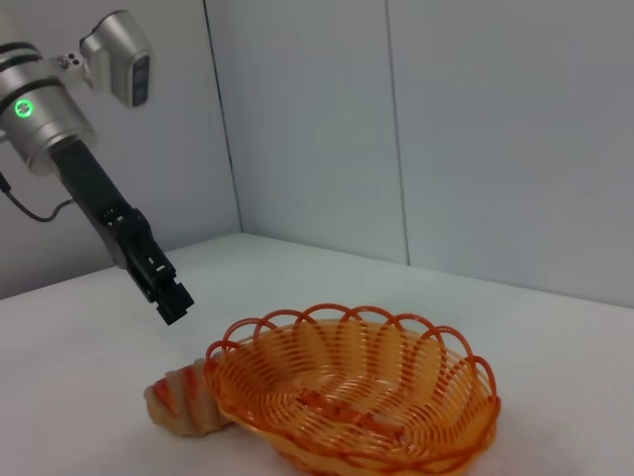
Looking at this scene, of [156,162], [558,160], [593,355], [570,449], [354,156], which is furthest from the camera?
[156,162]

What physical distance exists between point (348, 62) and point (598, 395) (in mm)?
456

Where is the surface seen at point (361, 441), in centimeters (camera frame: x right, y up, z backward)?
(2.2, -11.8, -35.2)

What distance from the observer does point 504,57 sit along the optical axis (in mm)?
534

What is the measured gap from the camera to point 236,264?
0.834 metres

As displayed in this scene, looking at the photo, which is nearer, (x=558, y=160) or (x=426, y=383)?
(x=426, y=383)

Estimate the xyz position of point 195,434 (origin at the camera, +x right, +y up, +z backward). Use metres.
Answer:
(-0.085, -0.129, -0.400)

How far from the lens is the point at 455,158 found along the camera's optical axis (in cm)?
61.2

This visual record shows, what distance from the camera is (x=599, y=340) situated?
46.7cm

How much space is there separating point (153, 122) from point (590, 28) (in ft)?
2.123

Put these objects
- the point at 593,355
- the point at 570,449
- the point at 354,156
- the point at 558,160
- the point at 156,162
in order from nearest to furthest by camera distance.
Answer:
the point at 570,449
the point at 593,355
the point at 558,160
the point at 354,156
the point at 156,162

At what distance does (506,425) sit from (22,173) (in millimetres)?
719

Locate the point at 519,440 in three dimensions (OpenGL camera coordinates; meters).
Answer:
(0.115, -0.119, -0.357)

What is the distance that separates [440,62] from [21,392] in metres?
0.487

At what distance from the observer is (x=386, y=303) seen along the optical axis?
604 mm

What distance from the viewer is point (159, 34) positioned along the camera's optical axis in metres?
0.902

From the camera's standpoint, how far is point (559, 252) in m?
0.550

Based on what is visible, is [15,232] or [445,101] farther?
[15,232]

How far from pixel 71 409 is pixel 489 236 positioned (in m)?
0.411

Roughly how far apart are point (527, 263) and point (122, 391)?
384 mm

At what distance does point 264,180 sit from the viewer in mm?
925

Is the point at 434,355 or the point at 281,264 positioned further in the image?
the point at 281,264

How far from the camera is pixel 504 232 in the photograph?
1.940ft
